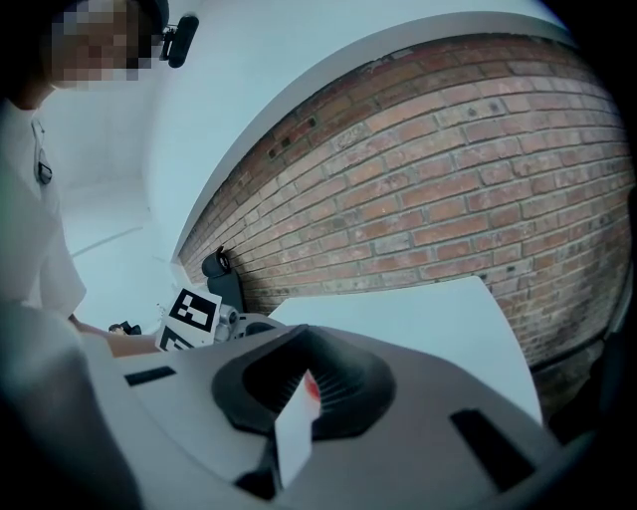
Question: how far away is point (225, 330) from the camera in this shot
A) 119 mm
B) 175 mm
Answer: B)

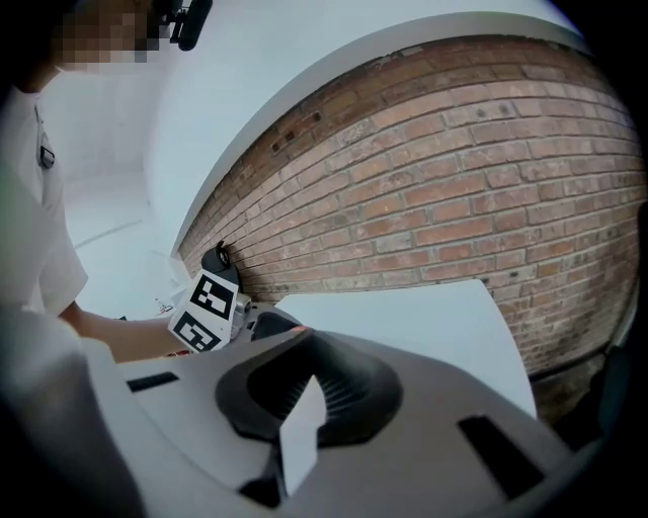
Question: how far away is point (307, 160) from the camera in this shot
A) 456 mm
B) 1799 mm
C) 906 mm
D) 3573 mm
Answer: A)

